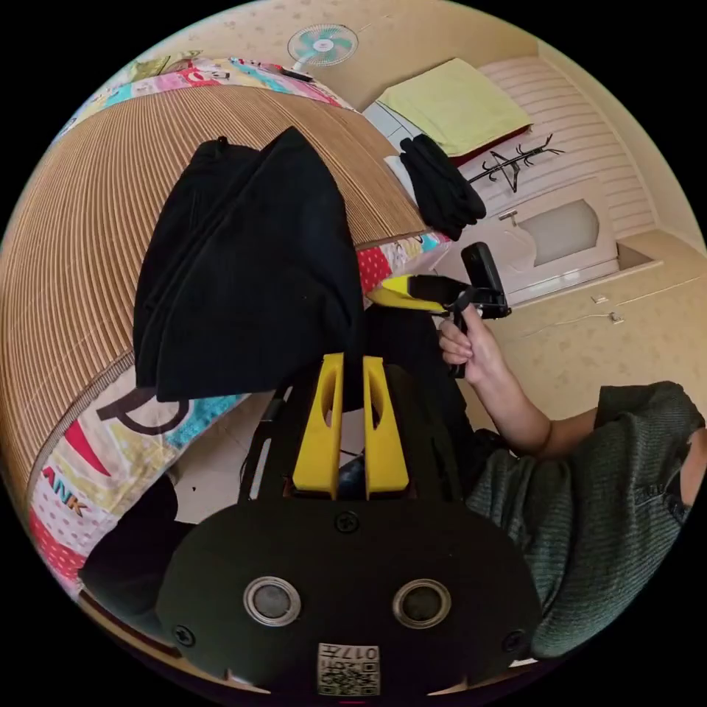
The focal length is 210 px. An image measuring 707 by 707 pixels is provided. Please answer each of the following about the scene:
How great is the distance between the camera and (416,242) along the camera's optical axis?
60.7 centimetres

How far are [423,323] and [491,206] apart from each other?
8.368 ft

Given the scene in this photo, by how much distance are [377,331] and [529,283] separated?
2.82 meters

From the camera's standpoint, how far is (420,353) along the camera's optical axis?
464mm

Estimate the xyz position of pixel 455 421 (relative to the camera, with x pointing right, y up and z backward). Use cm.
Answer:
(22.0, -13.5, -42.1)

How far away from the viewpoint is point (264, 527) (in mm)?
43

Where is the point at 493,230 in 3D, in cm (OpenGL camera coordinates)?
(163.3, 156.6, -187.2)

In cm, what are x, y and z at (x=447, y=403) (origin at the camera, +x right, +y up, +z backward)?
(20.4, -9.6, -43.6)

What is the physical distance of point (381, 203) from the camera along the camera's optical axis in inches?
20.56

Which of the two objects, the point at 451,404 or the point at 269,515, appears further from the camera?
the point at 451,404

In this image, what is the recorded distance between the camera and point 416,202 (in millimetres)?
718

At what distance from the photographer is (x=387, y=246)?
474 mm

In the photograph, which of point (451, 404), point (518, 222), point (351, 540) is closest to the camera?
point (351, 540)

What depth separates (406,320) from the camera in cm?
48.3

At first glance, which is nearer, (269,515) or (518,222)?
(269,515)

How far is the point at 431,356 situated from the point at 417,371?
5.6 cm

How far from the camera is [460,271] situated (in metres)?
2.44

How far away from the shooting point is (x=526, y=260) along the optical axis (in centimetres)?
185.7

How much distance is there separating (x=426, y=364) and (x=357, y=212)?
0.40 meters

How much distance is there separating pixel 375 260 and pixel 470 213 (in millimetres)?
679

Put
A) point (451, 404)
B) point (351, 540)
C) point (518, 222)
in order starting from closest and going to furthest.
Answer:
point (351, 540), point (451, 404), point (518, 222)

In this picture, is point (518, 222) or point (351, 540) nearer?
point (351, 540)

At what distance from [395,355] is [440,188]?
0.75m
